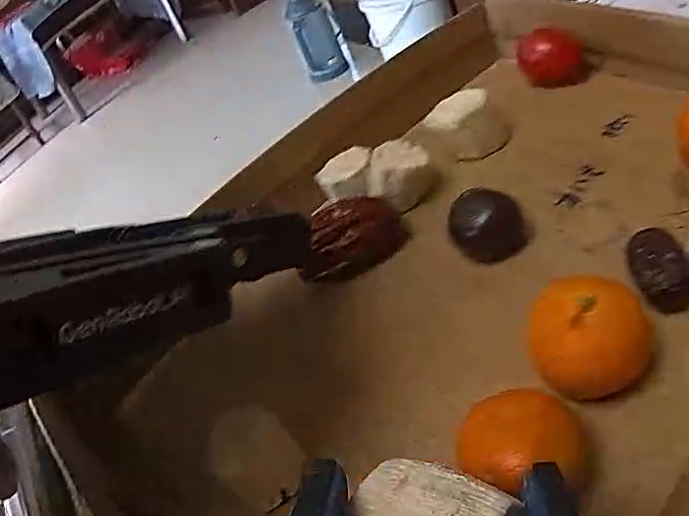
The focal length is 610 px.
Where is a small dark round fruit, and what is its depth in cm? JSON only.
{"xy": [484, 220], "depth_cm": 20.8}
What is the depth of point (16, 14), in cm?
266.6
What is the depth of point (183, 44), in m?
3.17
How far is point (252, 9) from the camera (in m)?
3.22
